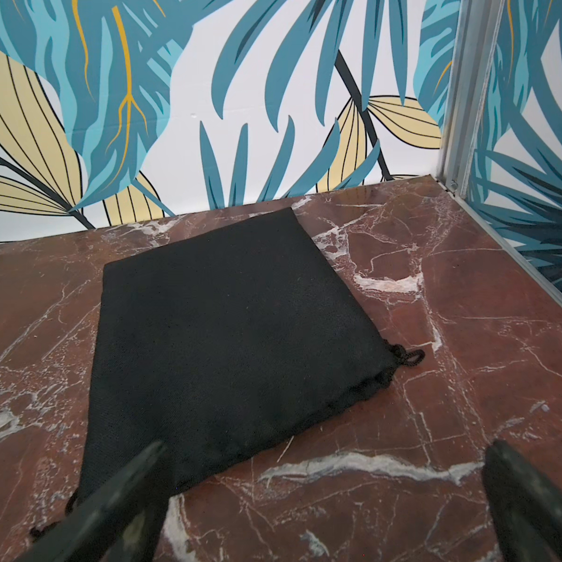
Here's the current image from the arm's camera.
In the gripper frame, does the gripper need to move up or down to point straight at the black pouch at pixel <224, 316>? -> Go down.
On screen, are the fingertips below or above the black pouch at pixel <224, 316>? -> In the 2D image, the fingertips are below the black pouch at pixel <224, 316>.
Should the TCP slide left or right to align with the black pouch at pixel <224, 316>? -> Left for the black pouch at pixel <224, 316>.
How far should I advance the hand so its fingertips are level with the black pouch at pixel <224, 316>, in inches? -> Approximately 6.4in.
